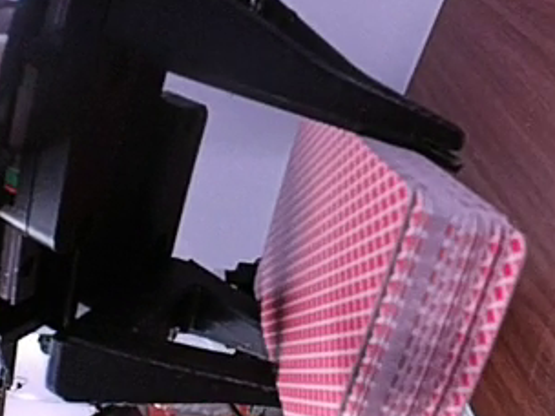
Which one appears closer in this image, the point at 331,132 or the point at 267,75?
the point at 267,75

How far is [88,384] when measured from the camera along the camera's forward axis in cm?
14.3

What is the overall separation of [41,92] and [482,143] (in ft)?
1.198

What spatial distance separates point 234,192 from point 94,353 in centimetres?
53.2

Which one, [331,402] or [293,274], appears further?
[293,274]

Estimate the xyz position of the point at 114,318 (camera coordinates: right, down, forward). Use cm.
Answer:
(-4.2, 2.9, 15.6)

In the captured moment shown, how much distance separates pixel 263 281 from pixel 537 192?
25.4 centimetres

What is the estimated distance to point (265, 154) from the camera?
0.647 metres

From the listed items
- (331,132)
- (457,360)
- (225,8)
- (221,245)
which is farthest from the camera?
(221,245)

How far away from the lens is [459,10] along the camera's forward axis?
18.92 inches

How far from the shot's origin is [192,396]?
14.5cm

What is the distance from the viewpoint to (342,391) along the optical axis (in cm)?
10.0

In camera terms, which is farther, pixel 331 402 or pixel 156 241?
pixel 156 241

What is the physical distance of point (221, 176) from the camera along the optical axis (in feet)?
2.160

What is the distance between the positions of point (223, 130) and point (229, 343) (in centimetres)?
46.4

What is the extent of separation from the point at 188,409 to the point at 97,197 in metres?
0.803

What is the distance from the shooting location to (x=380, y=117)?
0.403 ft

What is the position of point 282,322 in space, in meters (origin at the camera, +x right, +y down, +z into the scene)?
(0.001, 0.028, 0.151)

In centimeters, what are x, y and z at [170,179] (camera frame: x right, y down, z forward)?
(-3.2, -0.8, 18.3)

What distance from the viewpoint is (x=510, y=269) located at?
8.5 centimetres

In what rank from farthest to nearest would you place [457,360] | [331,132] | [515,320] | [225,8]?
[515,320] → [331,132] → [225,8] → [457,360]

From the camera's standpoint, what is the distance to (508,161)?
40.0 centimetres

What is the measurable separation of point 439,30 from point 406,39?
6.0 cm
